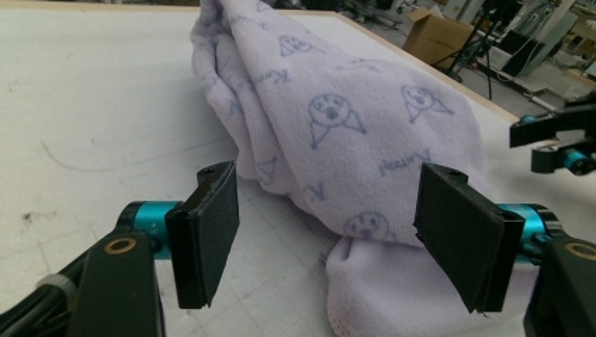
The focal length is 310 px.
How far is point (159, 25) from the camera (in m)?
0.330
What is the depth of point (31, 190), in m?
0.153
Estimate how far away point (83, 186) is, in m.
0.162
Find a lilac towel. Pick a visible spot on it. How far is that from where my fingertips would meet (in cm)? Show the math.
Where the fingertips would meet: pixel (324, 188), depth ≈ 11.4 cm
Lilac towel: pixel (336, 118), depth ≈ 15.3 cm
Ahead = object depth - fingertip depth = 15.3 - 11.4 = 3.9 cm
Right of the fingertips ≈ 1.0 cm
Down from the fingertips ≈ -3.2 cm
Straight-line distance = √(ahead² + right² + down²) = √(3.9² + 1.0² + (-3.2)²) = 5.1 cm
